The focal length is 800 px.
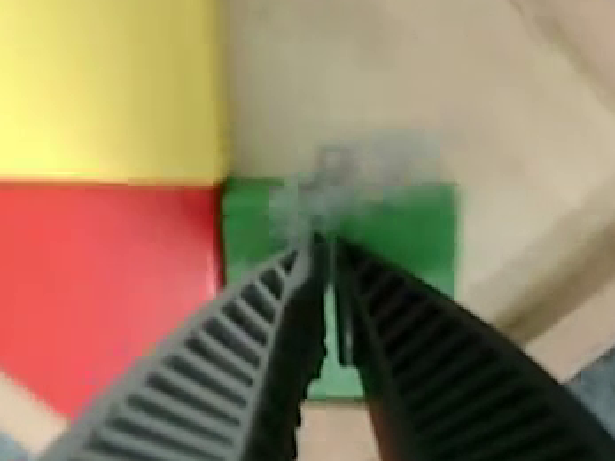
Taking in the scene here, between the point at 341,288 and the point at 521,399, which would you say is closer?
the point at 521,399

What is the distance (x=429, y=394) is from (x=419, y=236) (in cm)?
3.1

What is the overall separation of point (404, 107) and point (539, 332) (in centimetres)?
4.1

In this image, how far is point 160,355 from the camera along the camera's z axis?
100 mm

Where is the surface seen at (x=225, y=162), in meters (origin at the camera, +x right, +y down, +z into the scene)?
(-0.012, -0.010, 0.118)

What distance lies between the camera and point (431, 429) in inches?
3.51

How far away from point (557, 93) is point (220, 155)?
0.05m

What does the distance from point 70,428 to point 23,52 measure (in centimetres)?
4.9

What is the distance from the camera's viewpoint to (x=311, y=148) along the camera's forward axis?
0.385ft

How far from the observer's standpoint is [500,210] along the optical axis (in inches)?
4.68

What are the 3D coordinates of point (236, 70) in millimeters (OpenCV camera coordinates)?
(-10, -23, 113)

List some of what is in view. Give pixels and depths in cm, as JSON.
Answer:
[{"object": "wooden tray", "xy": [598, 18], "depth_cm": 10.0}]

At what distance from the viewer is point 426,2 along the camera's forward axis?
0.10 meters

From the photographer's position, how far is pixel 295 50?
111 mm

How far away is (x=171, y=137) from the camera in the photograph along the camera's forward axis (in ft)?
0.37

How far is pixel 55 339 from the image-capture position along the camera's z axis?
131 millimetres

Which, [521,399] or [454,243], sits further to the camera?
[454,243]
